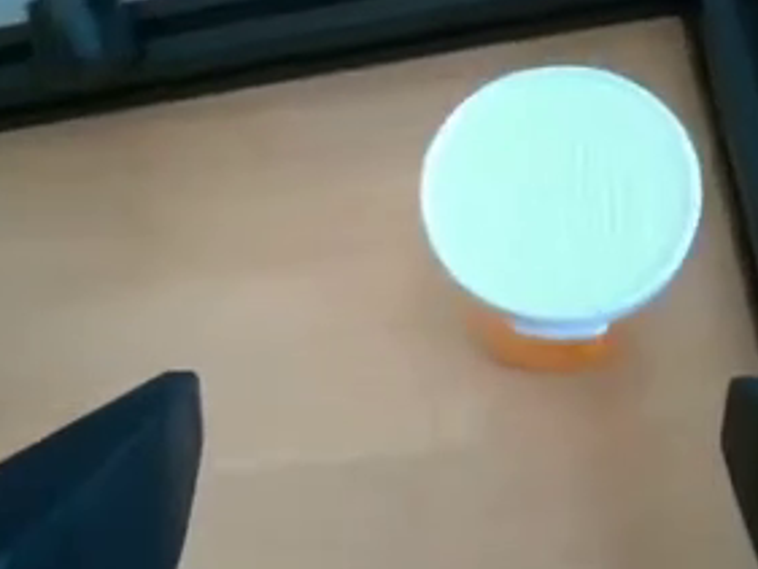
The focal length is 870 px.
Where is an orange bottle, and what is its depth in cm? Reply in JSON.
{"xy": [562, 222], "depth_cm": 14.1}
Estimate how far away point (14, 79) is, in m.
0.22
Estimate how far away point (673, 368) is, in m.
0.20
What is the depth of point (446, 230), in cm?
14.5
